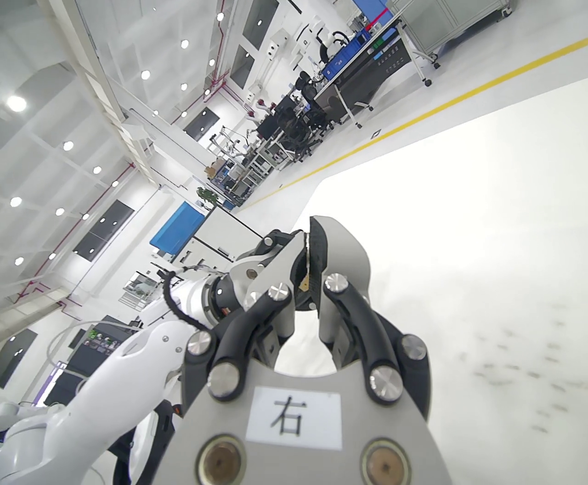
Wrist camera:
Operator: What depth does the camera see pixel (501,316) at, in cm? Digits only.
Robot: 17.2
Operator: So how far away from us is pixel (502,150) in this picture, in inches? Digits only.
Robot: 10.4
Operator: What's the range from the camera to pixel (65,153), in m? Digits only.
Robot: 3.479
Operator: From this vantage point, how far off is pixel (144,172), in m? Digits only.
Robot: 5.537
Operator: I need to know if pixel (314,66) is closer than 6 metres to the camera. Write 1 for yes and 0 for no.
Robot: 1
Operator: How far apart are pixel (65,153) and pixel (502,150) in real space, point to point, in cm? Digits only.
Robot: 554.4
